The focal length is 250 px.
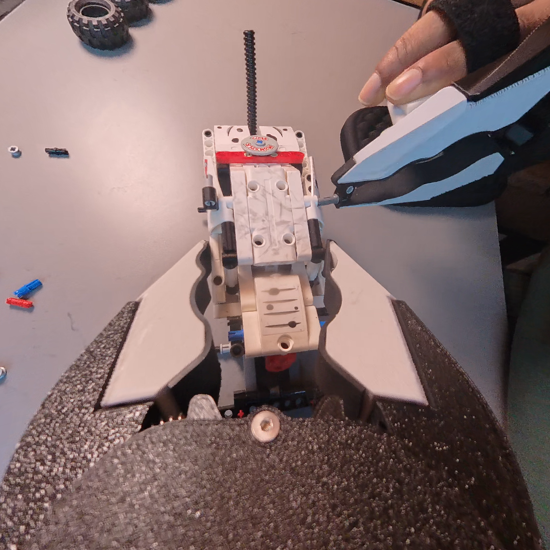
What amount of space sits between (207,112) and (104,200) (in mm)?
143

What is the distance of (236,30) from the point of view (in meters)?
0.31

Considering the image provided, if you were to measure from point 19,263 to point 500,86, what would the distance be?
0.31m

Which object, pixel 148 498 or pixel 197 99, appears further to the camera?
pixel 197 99

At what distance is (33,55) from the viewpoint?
252 mm

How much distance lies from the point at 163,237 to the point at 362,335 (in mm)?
187

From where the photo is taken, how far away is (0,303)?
0.17 m

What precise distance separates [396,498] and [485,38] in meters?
0.17

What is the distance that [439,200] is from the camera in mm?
258

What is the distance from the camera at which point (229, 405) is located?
17.7 centimetres

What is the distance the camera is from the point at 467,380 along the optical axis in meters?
0.07

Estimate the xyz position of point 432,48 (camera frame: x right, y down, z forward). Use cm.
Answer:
(7.9, -11.3, 12.2)

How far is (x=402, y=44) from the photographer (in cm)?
12.5

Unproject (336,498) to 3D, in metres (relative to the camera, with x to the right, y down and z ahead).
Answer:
(0.010, 0.038, 0.043)

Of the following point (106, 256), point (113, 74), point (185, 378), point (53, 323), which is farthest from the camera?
point (113, 74)

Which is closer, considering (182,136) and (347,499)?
(347,499)

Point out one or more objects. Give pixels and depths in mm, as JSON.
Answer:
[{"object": "grey desk", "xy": [105, 182], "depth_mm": 218}, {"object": "toy truck", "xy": [265, 230], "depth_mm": 130}, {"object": "thin grey axle", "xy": [327, 199], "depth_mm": 146}, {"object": "ribbed black antenna", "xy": [250, 81], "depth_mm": 133}]

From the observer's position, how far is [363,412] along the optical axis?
2.64 inches
